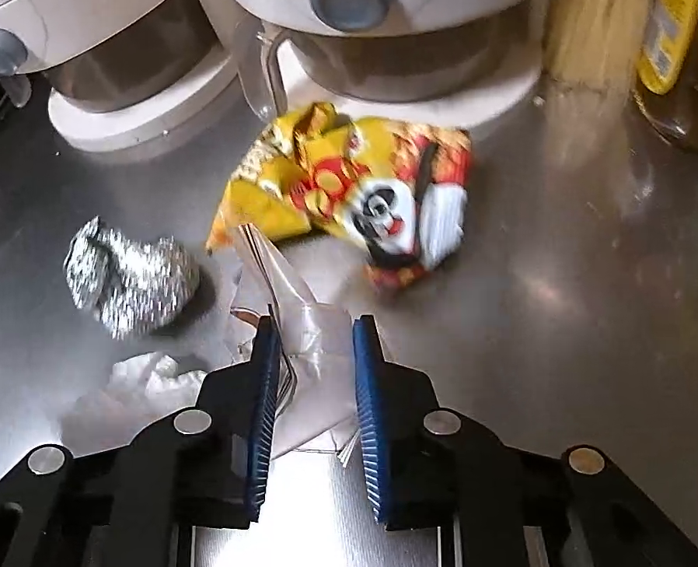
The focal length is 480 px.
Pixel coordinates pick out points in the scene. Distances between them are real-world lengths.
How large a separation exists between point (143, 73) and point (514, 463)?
252 millimetres

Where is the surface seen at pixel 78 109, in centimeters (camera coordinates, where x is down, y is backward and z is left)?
(-10.5, -25.0, 16.9)

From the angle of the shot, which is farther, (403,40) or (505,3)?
(403,40)

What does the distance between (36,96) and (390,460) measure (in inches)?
14.62

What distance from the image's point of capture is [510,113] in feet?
0.690

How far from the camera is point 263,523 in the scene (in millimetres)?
159

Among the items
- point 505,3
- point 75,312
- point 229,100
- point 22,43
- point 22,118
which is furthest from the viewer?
point 22,118

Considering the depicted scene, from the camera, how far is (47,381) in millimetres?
195

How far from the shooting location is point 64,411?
0.613ft

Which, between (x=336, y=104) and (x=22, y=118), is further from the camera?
(x=22, y=118)

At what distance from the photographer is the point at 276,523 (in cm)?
15.8

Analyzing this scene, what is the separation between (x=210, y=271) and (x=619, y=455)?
18.4cm

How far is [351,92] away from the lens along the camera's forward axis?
20.8cm

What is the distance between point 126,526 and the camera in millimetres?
56

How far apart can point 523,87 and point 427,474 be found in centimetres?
18.9

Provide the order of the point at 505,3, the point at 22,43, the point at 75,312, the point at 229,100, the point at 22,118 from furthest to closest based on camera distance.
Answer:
1. the point at 22,118
2. the point at 229,100
3. the point at 75,312
4. the point at 22,43
5. the point at 505,3

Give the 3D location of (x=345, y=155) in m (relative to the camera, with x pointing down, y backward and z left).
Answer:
(-0.046, -0.169, 0.001)

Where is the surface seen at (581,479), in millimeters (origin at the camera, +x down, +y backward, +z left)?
(33, -67, -38)

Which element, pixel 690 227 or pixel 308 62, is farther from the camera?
pixel 308 62

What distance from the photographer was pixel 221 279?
203mm

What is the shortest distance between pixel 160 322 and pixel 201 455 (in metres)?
0.118

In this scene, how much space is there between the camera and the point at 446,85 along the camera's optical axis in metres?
0.198
